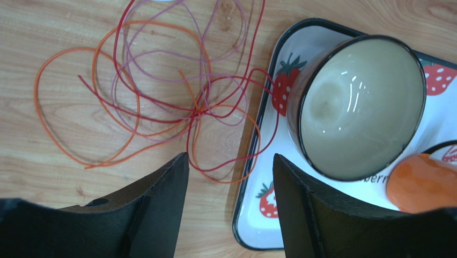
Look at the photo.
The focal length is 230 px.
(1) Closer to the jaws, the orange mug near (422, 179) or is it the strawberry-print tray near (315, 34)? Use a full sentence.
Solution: Between the orange mug near (422, 179) and the strawberry-print tray near (315, 34), my fingertips are closest to the strawberry-print tray.
